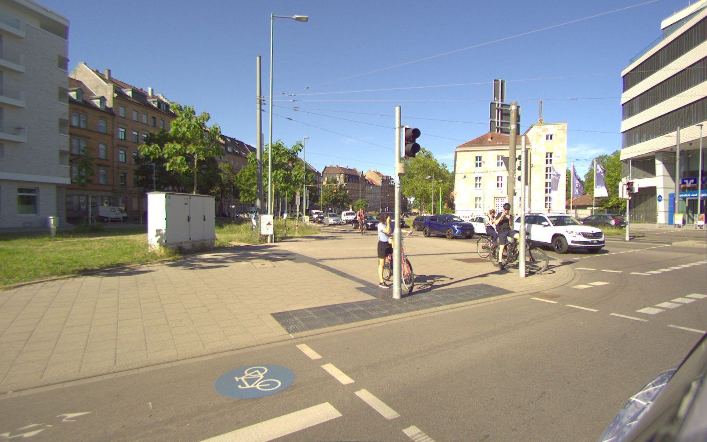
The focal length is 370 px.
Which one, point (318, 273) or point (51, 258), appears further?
point (51, 258)

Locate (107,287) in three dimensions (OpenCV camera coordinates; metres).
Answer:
(-4.43, 1.25, 6.71)

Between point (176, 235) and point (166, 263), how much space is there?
2.19 m

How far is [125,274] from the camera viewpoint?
8008 mm

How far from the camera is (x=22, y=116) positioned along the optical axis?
3028cm

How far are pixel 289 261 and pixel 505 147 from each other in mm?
61274

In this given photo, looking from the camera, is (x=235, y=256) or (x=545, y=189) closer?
(x=235, y=256)

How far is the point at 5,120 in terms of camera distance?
1148 inches

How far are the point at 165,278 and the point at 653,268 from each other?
42.5 feet

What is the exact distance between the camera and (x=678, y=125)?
38802 mm

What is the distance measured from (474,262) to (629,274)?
3.87m

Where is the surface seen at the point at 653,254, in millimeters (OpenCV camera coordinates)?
(11196, 1341, 13411)

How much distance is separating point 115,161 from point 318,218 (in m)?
32.2

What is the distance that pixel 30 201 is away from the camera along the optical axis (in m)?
35.5

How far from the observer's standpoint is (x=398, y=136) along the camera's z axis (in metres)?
6.81

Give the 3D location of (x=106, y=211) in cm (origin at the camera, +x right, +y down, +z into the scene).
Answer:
(-3324, -74, 5014)

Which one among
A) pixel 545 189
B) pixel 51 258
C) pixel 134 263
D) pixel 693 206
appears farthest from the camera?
pixel 545 189

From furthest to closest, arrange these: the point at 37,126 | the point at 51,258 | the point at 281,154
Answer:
the point at 37,126, the point at 281,154, the point at 51,258

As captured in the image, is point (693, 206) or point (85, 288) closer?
point (85, 288)

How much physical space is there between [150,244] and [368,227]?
25.8 meters

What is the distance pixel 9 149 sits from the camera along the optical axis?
29.5 meters

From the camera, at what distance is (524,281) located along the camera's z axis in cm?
851

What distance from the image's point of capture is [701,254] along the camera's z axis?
43.3 feet
